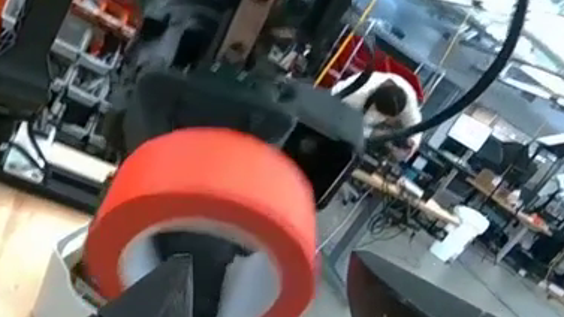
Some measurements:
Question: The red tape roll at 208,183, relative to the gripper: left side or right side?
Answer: left

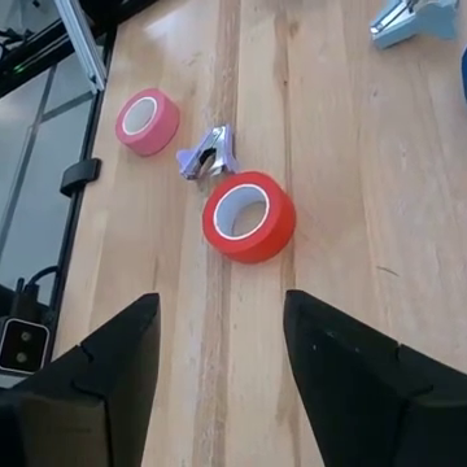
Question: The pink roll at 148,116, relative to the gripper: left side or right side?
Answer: left

